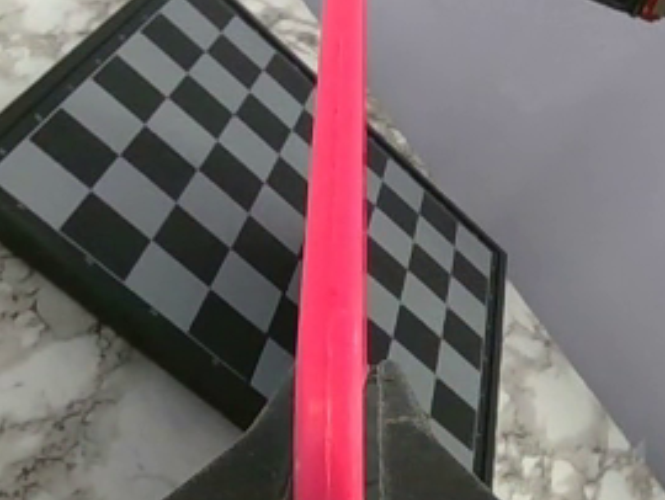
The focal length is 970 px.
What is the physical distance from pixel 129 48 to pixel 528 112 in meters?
0.362

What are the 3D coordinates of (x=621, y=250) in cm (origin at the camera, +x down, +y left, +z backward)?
(0.0, -23.3, -76.2)

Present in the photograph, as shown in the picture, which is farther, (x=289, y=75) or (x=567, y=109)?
(x=567, y=109)

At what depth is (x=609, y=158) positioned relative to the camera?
2.474 ft

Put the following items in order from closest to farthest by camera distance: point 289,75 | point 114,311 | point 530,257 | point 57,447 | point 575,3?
point 57,447 < point 114,311 < point 289,75 < point 575,3 < point 530,257

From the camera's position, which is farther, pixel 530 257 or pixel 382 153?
pixel 530 257

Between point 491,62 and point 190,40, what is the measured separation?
0.292 m

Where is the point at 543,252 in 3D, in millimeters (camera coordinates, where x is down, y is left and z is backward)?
(2, -176, -793)

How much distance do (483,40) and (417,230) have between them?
0.217 m

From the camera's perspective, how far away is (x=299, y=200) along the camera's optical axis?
567mm

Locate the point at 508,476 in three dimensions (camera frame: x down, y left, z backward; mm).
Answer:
(140, -109, -587)

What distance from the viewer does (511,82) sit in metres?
0.781

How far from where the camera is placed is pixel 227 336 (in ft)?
1.484

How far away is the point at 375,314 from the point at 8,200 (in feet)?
0.726

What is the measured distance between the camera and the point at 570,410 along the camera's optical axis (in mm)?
700

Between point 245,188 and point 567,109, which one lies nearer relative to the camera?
point 245,188

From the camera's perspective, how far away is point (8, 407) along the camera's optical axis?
0.373m

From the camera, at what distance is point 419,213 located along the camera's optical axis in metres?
0.672

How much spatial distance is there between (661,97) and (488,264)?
0.190m

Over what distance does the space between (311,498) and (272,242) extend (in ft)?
1.428

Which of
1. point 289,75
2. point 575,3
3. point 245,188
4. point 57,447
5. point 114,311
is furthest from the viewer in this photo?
point 575,3

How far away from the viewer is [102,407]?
0.404 meters

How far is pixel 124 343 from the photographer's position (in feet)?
1.422
